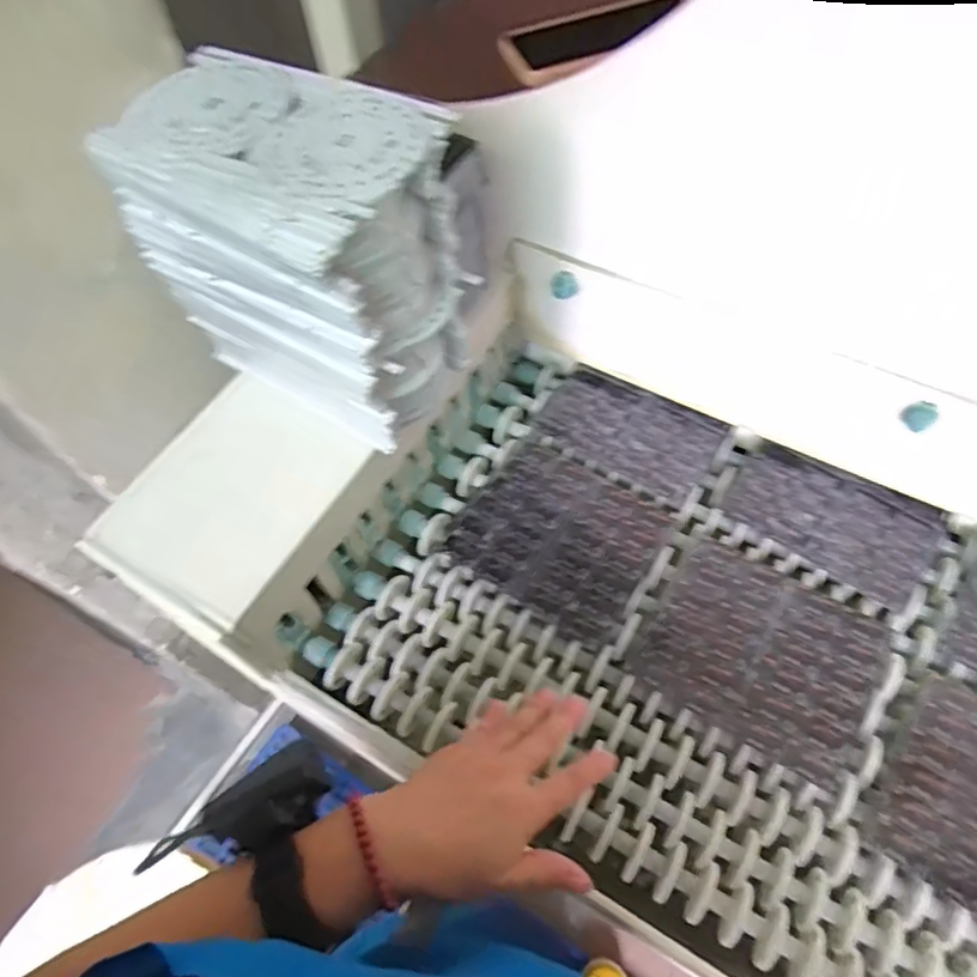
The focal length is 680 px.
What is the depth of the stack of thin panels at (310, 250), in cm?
49.9
